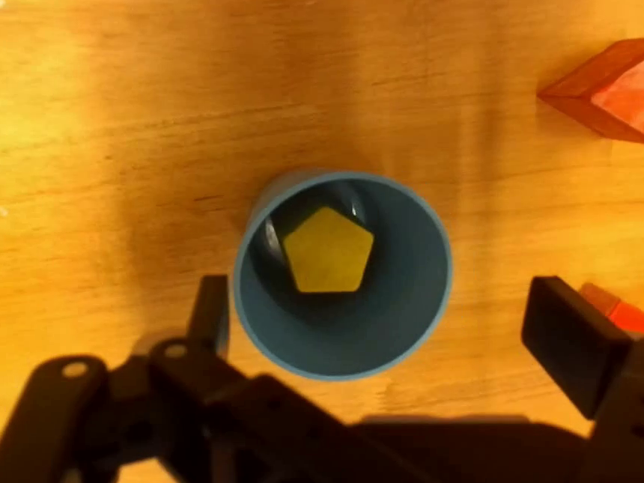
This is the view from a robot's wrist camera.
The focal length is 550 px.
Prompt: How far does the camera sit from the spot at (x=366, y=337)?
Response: The camera is 0.208 metres from the spot at (x=366, y=337).

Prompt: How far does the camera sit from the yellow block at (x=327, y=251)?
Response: The camera is 0.239 metres from the yellow block at (x=327, y=251).

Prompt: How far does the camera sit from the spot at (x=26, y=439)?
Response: The camera is 0.083 metres from the spot at (x=26, y=439).

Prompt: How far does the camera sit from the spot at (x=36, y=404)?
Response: The camera is 0.092 metres from the spot at (x=36, y=404).

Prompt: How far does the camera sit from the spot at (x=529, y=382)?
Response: The camera is 0.315 metres from the spot at (x=529, y=382).

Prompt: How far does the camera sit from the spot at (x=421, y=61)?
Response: The camera is 0.261 metres from the spot at (x=421, y=61).

